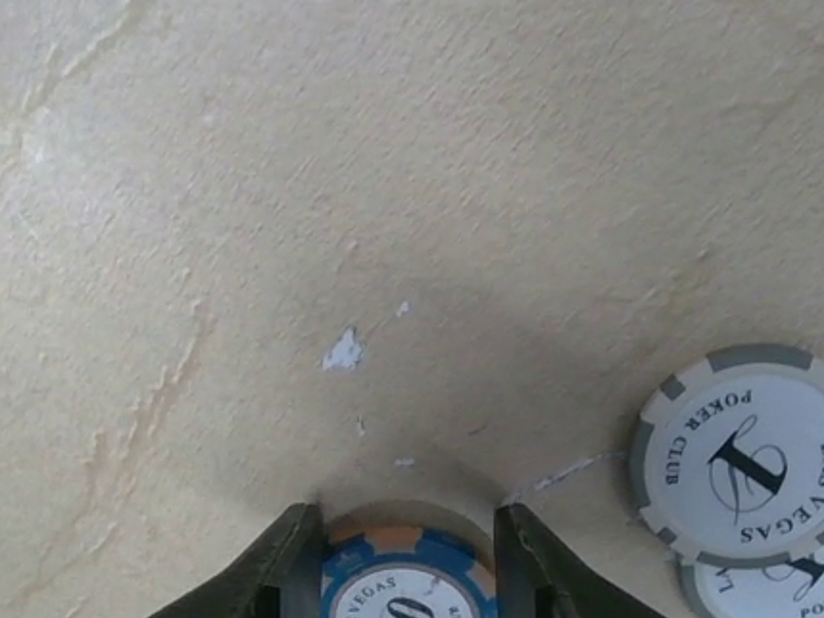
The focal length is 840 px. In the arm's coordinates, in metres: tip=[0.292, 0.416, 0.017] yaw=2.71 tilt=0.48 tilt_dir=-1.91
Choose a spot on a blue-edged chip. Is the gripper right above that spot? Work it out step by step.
Blue-edged chip: pixel (410, 601)
Where the gripper would land: (407, 518)
Offset right in the image ≈ 0.001 m
Offset up in the image ≈ -0.016 m
Image right, in the arm's axes = (cos(yaw), sin(yaw)) = (cos(2.71), sin(2.71)) = (-0.908, 0.418)
Image up, in the arm's axes = (-sin(yaw), cos(yaw)) = (-0.418, -0.908)
Move = offset right × image right + offset up × image up = 0.001 × (-0.908, 0.418) + (-0.016) × (-0.418, -0.908) = (0.006, 0.015) m
New position = tip + move = (0.292, 0.416) + (0.006, 0.015) = (0.298, 0.431) m
Distance to move = √(0.006² + 0.015²) = 0.016 m
Lined up (within 0.02 m)? 0.016 < 0.02, so yes
